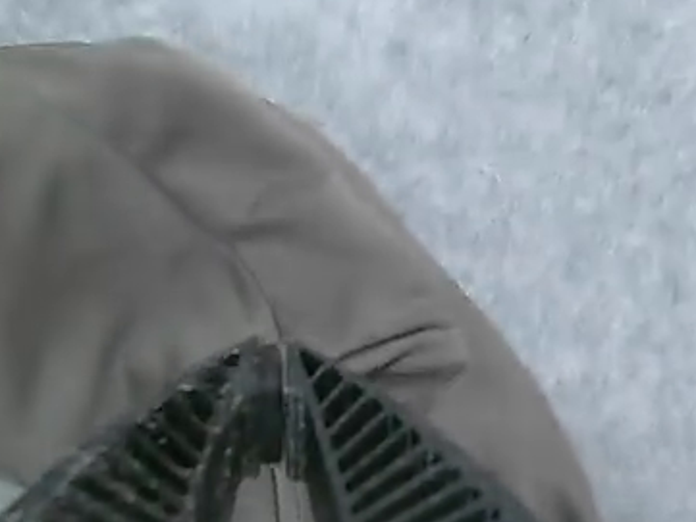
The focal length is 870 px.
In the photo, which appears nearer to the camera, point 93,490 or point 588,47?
point 93,490

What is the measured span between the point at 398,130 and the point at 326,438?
0.568 feet

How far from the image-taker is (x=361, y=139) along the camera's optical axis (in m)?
0.27

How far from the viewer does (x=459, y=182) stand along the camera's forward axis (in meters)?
0.28

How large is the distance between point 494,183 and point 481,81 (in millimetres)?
33

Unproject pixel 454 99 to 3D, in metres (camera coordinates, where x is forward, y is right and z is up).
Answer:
(0.277, 0.034, 0.051)

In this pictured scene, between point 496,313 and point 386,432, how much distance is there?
168 mm

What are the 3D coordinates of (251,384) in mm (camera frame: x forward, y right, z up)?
(122, -13, -17)

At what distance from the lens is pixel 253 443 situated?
123 millimetres

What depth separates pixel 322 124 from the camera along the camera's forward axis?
26.6cm

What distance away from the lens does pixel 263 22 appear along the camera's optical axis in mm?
263

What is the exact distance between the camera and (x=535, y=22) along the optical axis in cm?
28.5

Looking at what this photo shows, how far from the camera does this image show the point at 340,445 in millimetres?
112

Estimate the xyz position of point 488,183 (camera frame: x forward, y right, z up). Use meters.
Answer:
(0.278, 0.045, 0.024)

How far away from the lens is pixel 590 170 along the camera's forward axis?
11.28 inches

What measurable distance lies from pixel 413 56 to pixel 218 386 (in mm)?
179

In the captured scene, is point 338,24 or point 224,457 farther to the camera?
point 338,24

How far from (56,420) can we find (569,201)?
16.9 cm

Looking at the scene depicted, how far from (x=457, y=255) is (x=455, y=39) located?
0.07 metres

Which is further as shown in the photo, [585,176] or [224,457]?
[585,176]

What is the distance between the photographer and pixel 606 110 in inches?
11.39
